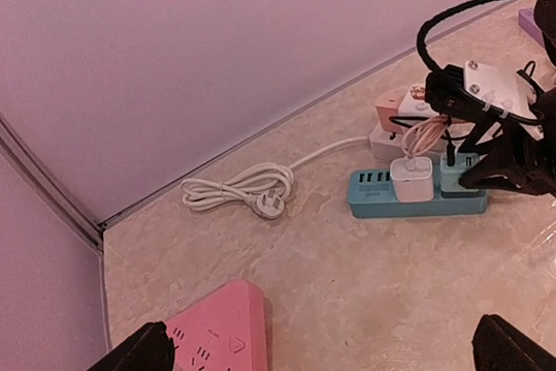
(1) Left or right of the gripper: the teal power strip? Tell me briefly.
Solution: Right, I think.
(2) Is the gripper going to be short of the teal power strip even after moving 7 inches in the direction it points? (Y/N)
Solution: Y
